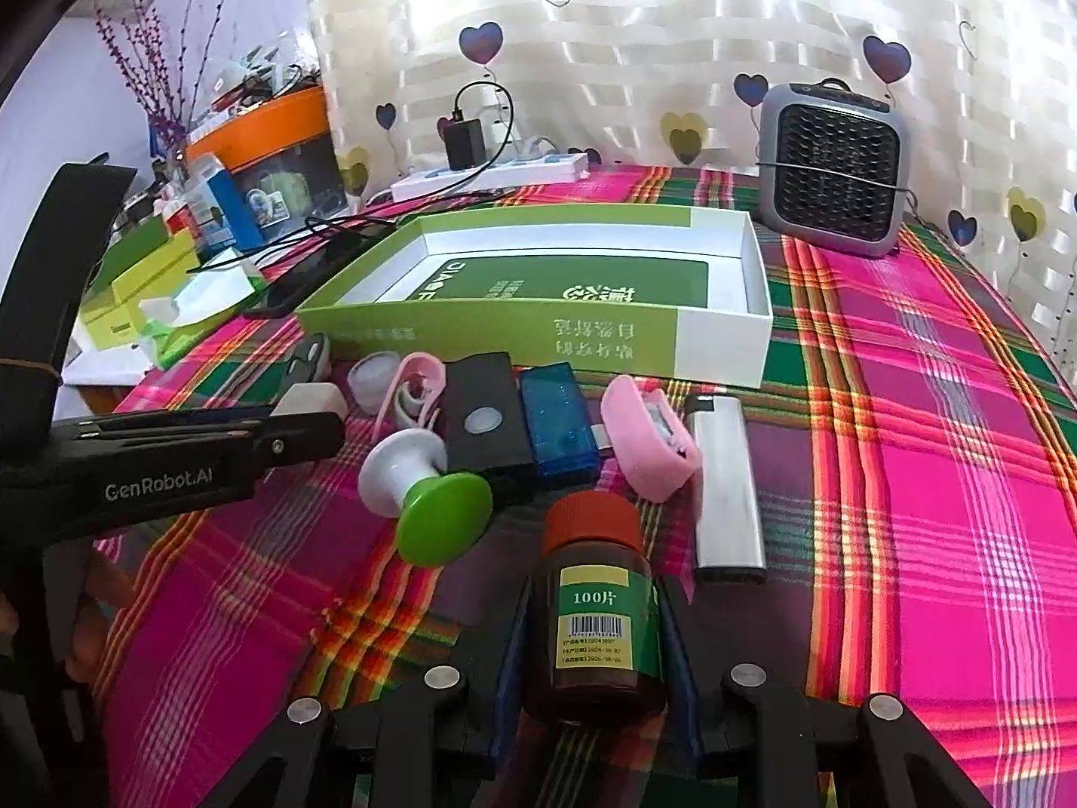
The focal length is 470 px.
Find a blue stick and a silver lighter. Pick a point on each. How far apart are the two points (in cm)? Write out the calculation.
Blue stick: at (559, 425), depth ~ 15.6 cm
Silver lighter: at (724, 485), depth ~ 14.1 cm
Gap in the image plane ~ 5.6 cm
Depth gap = 15.6 - 14.1 = 1.5 cm
Straight-line distance = sqrt(gap in the image plane**2 + depth gap**2) = sqrt(5.6**2 + 1.5**2) = 5.8 cm
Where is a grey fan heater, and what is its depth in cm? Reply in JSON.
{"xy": [835, 169], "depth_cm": 24.7}
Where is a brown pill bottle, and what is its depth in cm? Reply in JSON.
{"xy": [599, 606], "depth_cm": 9.4}
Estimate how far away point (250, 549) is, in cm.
14.8
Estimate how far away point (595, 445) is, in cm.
15.1
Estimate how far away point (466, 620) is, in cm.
12.7
